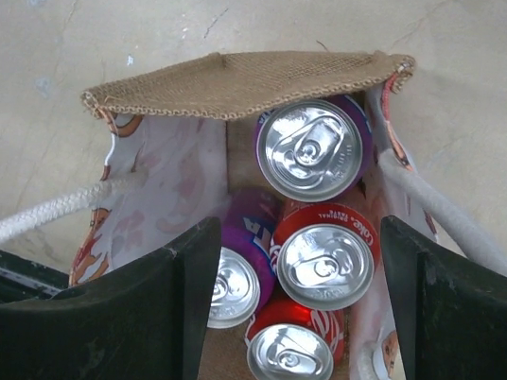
Along the line the hand is pointing, how far ahead of the fingertips does the canvas bag at pixel (163, 160) lie? (in cm) Answer in JSON.

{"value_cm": 7.5}

How far across, left or right, is the purple Fanta can at pixel (252, 220) from the jaws? (in cm) Answer in JSON. Use signs: + is right.

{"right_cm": -3.2}

I need to center on the canvas bag at pixel (163, 160). Shift left or right? Answer in JSON.

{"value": "left"}

if the hand moves 2.7 cm straight ahead, does it still fall short of the purple Fanta can at pixel (252, 220)
Answer in JSON.

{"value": true}

